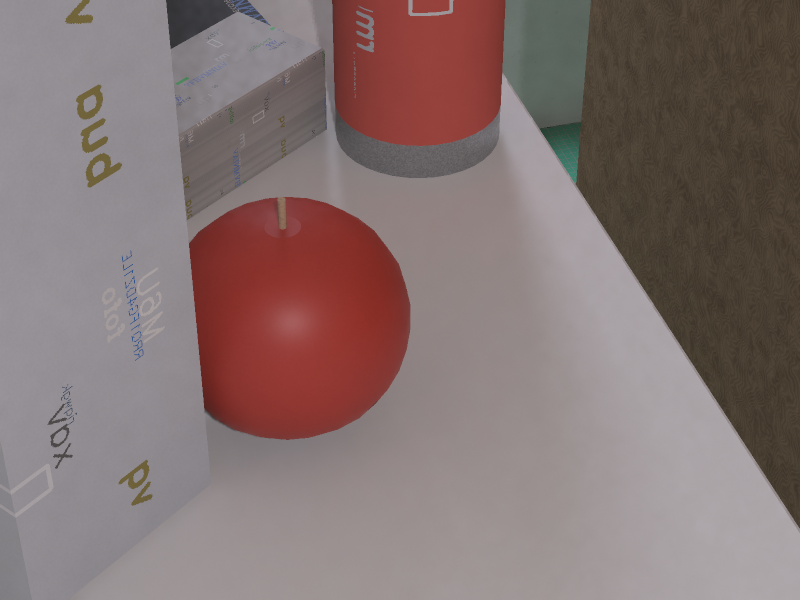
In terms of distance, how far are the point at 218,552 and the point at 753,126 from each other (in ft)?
2.137

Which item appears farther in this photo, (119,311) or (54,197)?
(119,311)

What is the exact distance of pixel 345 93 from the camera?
0.662m

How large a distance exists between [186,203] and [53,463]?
0.188 m

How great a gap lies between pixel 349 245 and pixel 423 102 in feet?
0.449

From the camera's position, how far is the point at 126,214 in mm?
453

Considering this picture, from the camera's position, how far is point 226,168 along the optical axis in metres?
0.651

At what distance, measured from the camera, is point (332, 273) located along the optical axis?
515 millimetres

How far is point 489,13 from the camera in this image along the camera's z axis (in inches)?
25.06

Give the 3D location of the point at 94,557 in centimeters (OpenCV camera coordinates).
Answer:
(-8.9, 7.5, 50.4)

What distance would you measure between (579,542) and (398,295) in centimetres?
9.3

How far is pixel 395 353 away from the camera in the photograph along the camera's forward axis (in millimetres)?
531

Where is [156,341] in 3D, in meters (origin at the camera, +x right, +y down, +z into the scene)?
(-0.068, 0.012, 0.486)

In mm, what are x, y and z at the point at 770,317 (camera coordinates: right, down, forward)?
(236, 11, 1106)

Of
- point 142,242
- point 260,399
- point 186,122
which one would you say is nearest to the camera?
point 142,242

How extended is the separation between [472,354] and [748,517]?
111 millimetres

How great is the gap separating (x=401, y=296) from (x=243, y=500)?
0.261ft

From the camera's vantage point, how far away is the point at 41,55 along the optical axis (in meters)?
0.405

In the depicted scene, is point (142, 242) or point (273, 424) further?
point (273, 424)

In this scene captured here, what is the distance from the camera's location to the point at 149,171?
0.453m

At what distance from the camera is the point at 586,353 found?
0.588 metres

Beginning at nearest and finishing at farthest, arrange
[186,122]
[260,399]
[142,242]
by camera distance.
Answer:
[142,242] < [260,399] < [186,122]

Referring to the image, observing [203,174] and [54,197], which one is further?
[203,174]
